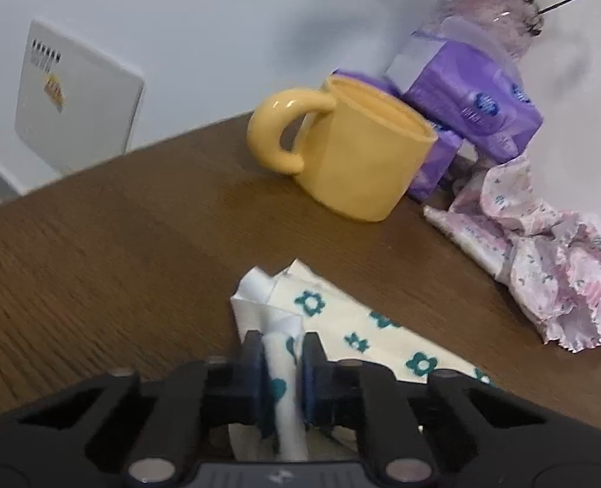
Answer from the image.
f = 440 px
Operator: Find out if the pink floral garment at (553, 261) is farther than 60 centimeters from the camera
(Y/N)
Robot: N
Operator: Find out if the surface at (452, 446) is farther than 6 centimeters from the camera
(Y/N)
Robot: Y
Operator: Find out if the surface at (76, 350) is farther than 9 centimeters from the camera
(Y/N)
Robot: Y
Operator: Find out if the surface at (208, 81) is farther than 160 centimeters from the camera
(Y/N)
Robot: N
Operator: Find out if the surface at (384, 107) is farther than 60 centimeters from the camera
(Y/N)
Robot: N
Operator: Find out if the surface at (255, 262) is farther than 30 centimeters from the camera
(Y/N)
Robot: N
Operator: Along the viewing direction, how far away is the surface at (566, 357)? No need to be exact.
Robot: 31 centimeters
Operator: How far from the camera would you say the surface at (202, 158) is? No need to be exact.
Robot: 30 centimeters
